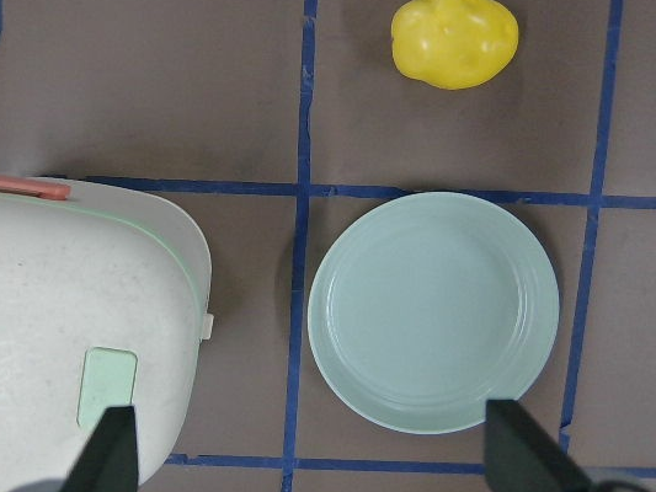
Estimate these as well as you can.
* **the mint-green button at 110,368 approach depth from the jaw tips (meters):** 0.127
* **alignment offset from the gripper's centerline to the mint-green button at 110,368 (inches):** 3.6 to the left, then 1.4 down
